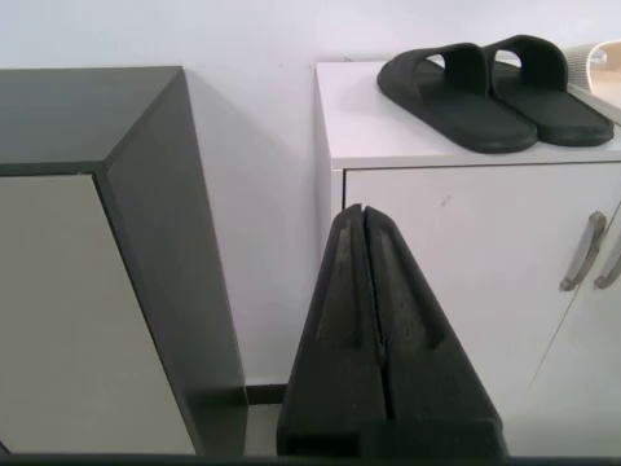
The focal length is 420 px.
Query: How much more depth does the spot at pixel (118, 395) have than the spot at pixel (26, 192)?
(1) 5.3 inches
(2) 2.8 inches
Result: 1
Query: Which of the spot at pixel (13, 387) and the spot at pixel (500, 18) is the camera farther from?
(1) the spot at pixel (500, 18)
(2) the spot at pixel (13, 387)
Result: 1
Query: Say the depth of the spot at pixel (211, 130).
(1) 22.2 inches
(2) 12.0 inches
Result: 1
